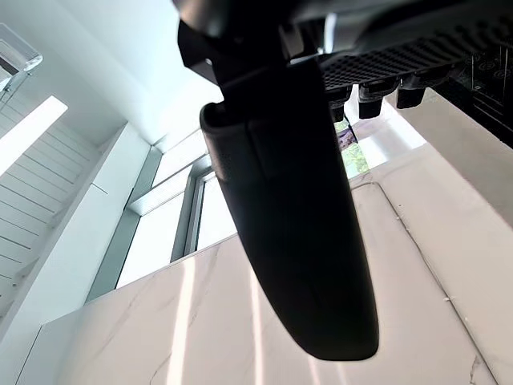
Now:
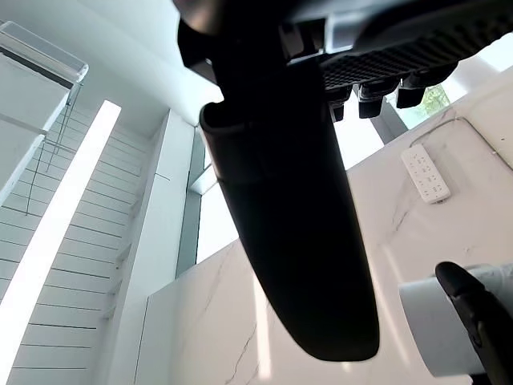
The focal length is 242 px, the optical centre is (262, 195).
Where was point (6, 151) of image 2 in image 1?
out of view
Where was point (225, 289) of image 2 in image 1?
[128, 327]
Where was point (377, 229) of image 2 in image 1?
hidden
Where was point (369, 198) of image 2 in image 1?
hidden
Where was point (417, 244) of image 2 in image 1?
hidden
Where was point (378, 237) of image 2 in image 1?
hidden
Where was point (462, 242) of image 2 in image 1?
hidden
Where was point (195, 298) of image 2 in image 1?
[93, 334]
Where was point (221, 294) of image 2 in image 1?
[122, 333]
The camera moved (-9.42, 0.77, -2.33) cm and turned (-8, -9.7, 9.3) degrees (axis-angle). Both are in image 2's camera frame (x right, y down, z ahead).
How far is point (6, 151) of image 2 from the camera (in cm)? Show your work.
In image 1: out of view, so can't triangulate
Depth by eye: about 143.3 cm
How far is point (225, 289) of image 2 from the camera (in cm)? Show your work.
In image 1: (128, 327)
Lens distortion: small
Corrected for the turn = (128, 327) rotated by (8, 9.7, -9.3) degrees = (201, 293)
Shift in x = 201 - 225 = -24 px
Pixels from centre = 201 - 262 = -61 px
Depth = (focal length * move right - pixels from centre * move ahead) / shift = (242 * (-9.42) - (-61) * (-2.33)) / (-24) = (-2279.64 - 142.13) / (-24) = -2421.77 / (-24) = 100.9 cm
